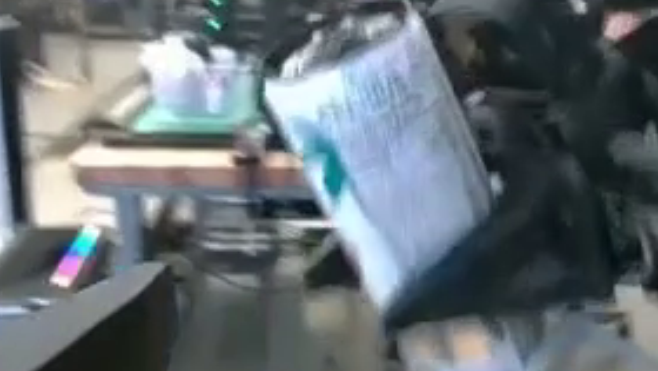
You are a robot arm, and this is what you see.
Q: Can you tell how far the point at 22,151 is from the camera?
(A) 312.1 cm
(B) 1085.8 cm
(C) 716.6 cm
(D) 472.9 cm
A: A
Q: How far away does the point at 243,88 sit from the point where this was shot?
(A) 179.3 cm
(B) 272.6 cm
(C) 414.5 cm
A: A
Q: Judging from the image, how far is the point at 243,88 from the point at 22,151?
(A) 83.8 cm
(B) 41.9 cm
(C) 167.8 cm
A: C
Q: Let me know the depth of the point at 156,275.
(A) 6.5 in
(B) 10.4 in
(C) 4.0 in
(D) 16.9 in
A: C
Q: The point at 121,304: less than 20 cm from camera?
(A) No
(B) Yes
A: B
